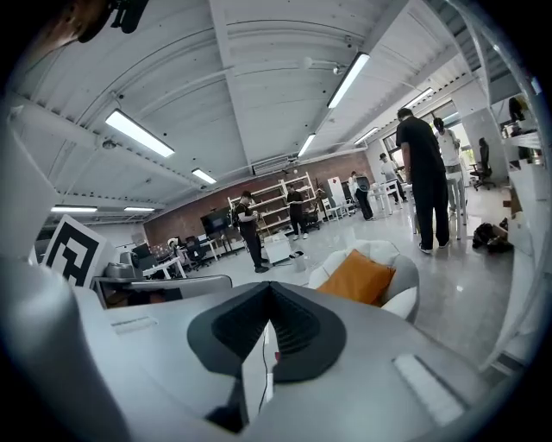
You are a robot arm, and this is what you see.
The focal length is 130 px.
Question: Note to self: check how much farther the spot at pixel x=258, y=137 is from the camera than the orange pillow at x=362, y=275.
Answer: 2.15m.

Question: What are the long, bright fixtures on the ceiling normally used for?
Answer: Lighting the room

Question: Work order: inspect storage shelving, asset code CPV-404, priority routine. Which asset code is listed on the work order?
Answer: CPV-404

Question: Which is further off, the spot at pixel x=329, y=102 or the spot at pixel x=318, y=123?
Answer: The spot at pixel x=318, y=123.

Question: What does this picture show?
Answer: A fisheye view of a bright workshop-like room where several people in mostly dark clothes stand among tables and shelves, with an orange cushion on a white chair near a gripper in the foreground.

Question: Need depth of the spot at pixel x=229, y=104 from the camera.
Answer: 1.62m.

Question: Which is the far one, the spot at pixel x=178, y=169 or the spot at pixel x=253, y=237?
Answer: The spot at pixel x=178, y=169.

